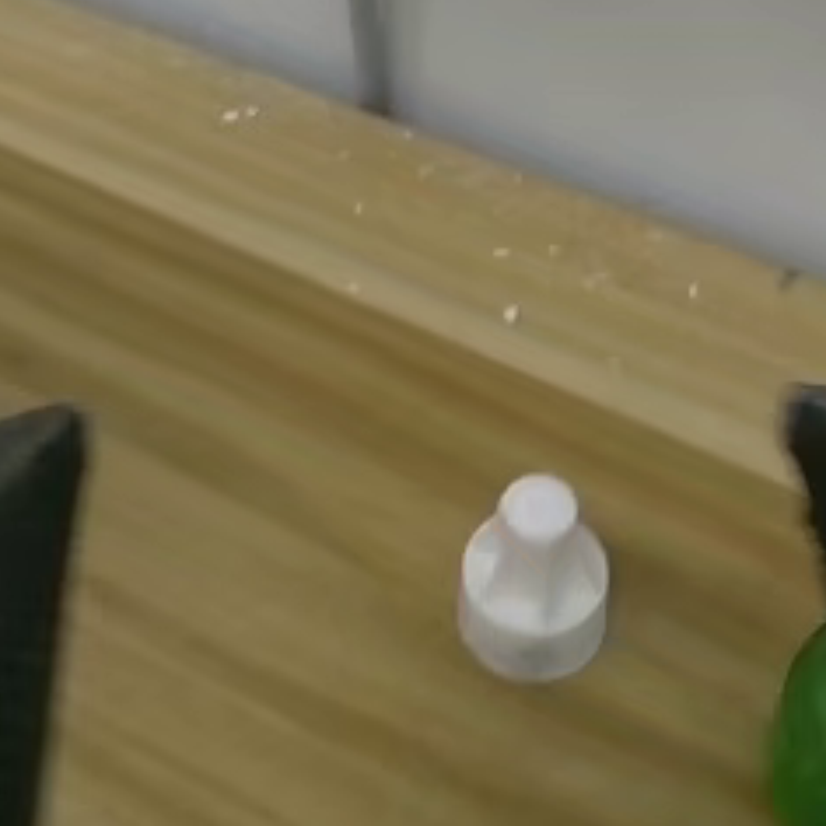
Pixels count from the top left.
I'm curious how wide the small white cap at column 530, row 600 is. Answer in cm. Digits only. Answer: 2.5
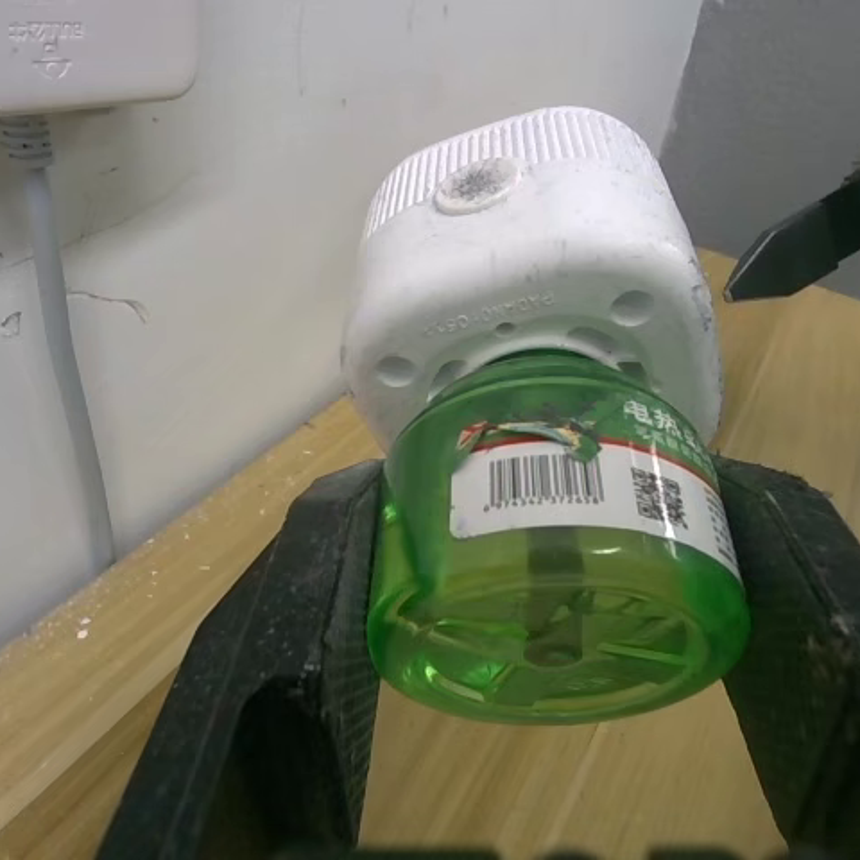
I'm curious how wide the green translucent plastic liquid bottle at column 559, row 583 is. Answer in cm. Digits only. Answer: 3.5
